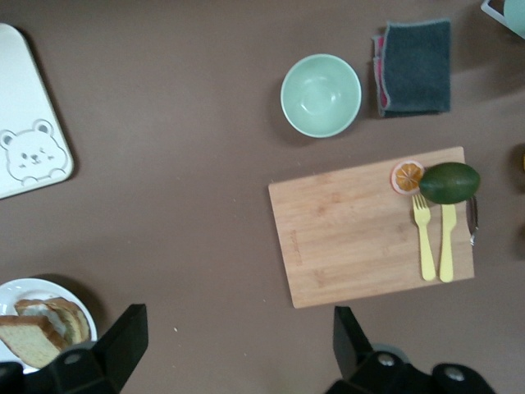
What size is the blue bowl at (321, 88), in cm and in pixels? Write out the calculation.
Actual size ≈ 12.1 cm
Edge pixels: (321, 54), (321, 137)
Apparent size = 137 - 54 = 83 px
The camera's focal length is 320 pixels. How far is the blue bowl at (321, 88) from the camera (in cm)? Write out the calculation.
Distance from the camera = focal length · actual size / apparent size = 320 · 12.1 / 83 = 46.7 cm
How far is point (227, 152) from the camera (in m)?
0.55
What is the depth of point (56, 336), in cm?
58.3
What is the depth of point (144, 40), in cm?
52.1
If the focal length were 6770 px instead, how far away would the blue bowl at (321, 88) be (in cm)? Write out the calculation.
Distance from the camera = focal length · actual size / apparent size = 6770 · 12.1 / 83 = 987.0 cm
